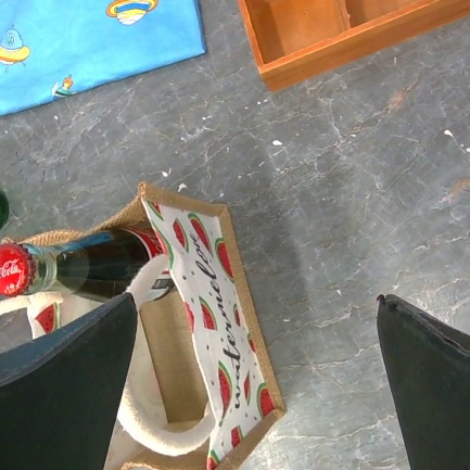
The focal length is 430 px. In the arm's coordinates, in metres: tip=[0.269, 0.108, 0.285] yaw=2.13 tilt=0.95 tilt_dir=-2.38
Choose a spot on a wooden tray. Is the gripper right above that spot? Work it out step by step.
Wooden tray: at (347, 38)
Going straight down, the gripper lands at: (334, 288)
Error right in the image ≈ 0.019 m
Error up in the image ≈ 0.217 m
Image right, in the arm's axes = (cos(yaw), sin(yaw)) = (cos(2.13), sin(2.13)) = (-0.531, 0.848)
Image up, in the arm's axes = (-sin(yaw), cos(yaw)) = (-0.848, -0.531)
Move = error right · image right + error up · image up = 0.019 · (-0.531, 0.848) + 0.217 · (-0.848, -0.531) = (-0.194, -0.099) m
New position = tip + move = (0.269, 0.108) + (-0.194, -0.099) = (0.075, 0.009) m
Length of the move = √((-0.194)² + (-0.099)²) = 0.218 m
Lined up (within 0.02 m)? 0.218 ≥ 0.02, so no
